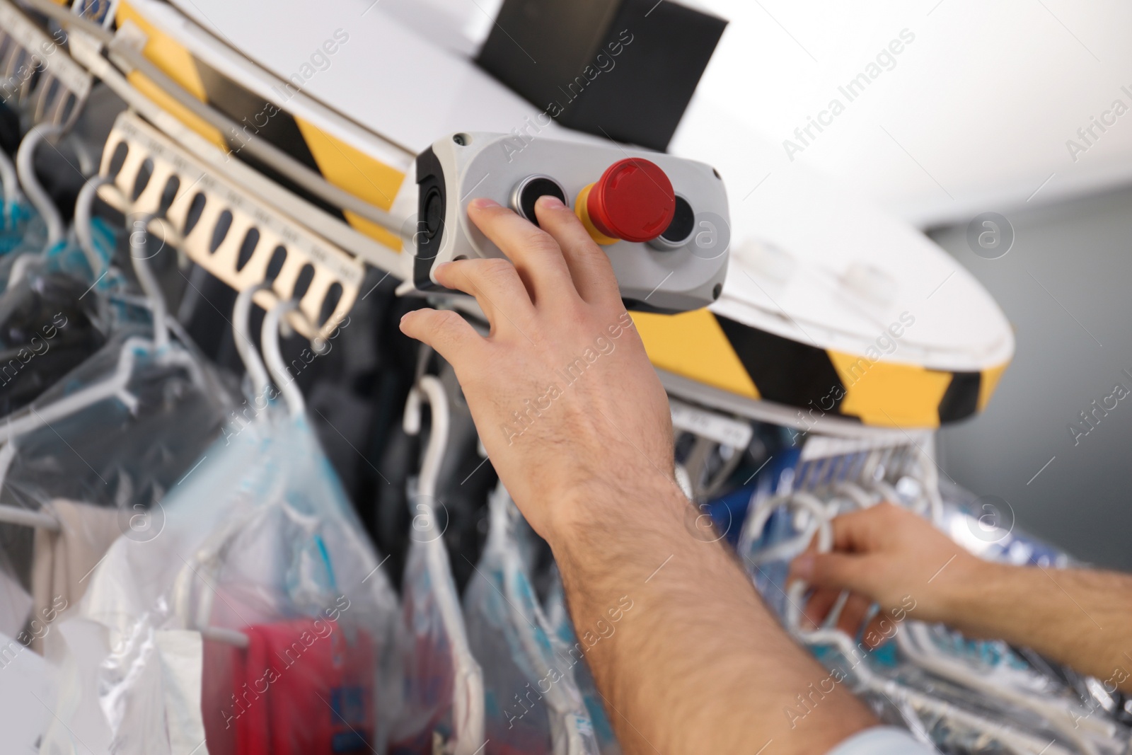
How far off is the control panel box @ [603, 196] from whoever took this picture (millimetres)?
391 mm
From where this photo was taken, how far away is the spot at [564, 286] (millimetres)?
383 mm
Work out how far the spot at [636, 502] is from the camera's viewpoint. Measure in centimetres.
37.2 cm
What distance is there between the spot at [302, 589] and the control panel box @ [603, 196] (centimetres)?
32.2 cm
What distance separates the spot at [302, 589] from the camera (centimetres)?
50.9 cm
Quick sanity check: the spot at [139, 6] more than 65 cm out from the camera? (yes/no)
No
